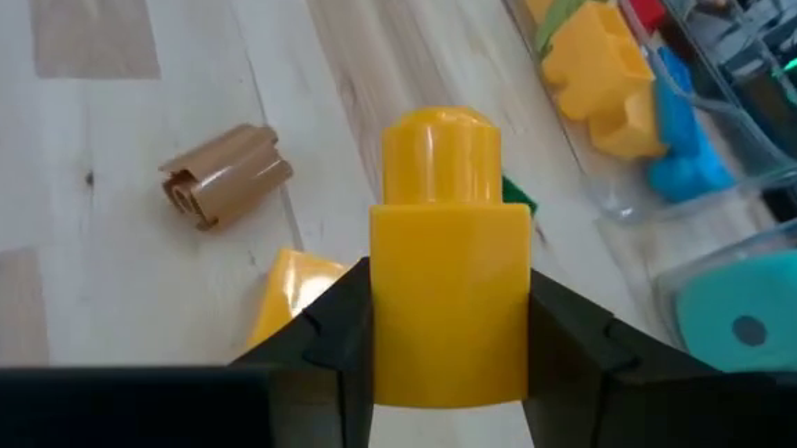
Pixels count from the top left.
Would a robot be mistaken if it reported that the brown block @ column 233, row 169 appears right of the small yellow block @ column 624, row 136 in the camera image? yes
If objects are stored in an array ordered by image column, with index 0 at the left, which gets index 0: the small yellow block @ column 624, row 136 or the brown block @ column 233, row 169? the brown block
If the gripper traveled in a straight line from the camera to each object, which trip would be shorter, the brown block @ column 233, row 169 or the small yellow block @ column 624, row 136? the brown block
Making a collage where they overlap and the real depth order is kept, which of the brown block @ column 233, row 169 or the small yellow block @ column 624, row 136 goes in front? the brown block
